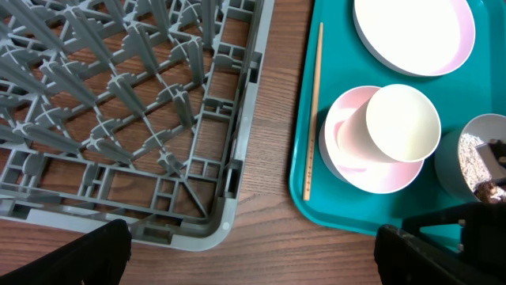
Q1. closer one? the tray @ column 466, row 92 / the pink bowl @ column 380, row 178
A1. The pink bowl.

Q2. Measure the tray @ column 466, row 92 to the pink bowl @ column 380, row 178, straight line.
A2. 0.222 m.

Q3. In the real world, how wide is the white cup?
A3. 0.086 m.

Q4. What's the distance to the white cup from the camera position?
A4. 0.235 m.

